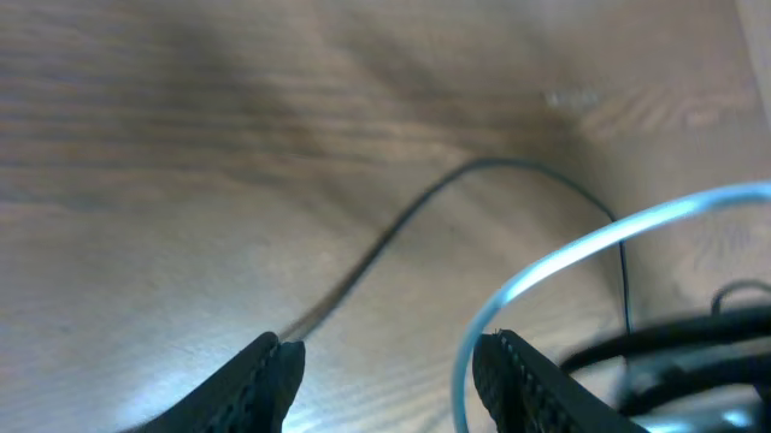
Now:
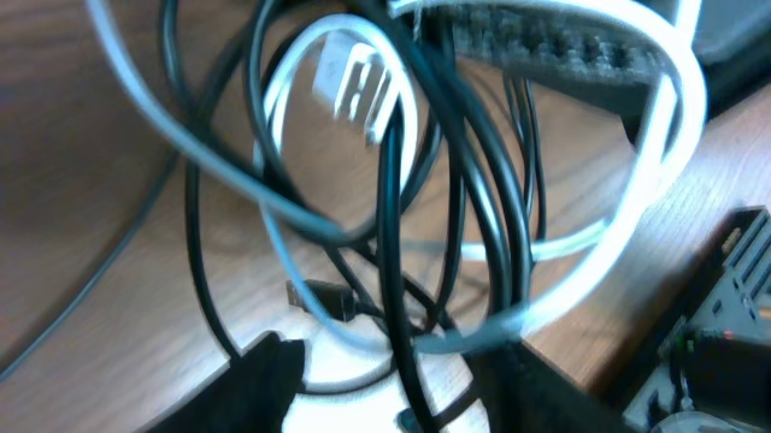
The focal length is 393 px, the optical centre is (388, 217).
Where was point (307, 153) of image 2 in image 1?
[446, 291]
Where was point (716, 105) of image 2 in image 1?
moved
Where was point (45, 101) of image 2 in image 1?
[293, 195]
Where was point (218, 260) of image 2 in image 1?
[361, 360]
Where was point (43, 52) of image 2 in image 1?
[306, 160]
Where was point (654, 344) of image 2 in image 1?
out of view
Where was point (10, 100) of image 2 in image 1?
[273, 188]
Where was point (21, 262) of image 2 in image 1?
[231, 316]
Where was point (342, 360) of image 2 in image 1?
out of view
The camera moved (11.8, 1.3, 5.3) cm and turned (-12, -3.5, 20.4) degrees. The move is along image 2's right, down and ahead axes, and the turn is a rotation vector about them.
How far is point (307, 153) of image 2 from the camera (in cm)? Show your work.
Same point in image 1: (446, 291)
Lens distortion: small
Corrected for the turn = (446, 291) rotated by (12, 3.5, -20.4) degrees = (477, 181)
Disparity in x = 477 - 307 = 170 px
Pixels from centre = 477 - 388 = 89 px
Depth = (focal length * move right - pixels from centre * move ahead) / disparity = (393 * 11.8 - 89 * 5.3) / 170 = (4637.4 - 471.7) / 170 = 4165.7 / 170 = 24.5 cm
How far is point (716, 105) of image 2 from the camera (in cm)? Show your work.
Same point in image 1: it moved, so can't triangulate
Depth by eye ≈ 9.7 cm
